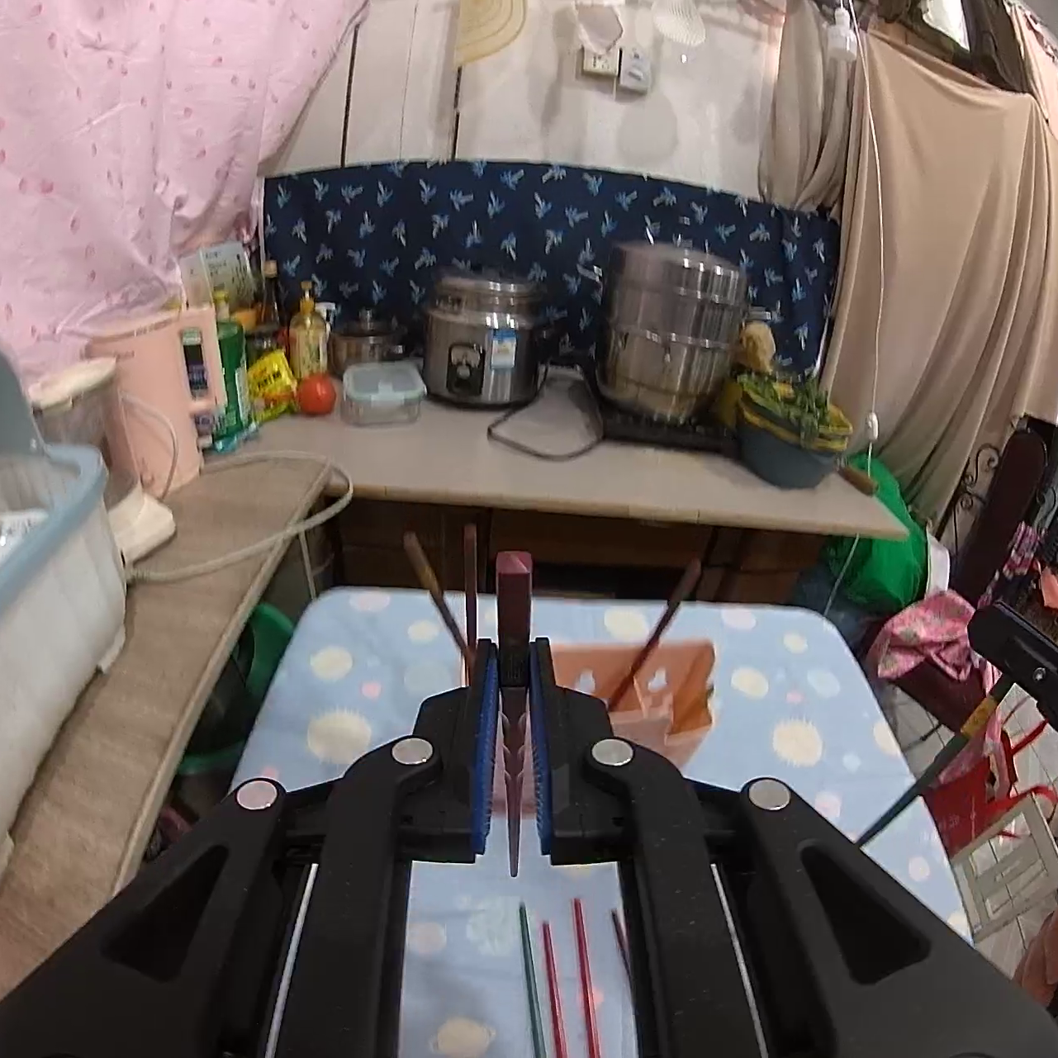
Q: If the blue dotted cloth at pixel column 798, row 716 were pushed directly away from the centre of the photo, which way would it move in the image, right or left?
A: right
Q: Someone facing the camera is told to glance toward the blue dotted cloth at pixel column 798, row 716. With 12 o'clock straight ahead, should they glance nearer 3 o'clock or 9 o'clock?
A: 9 o'clock
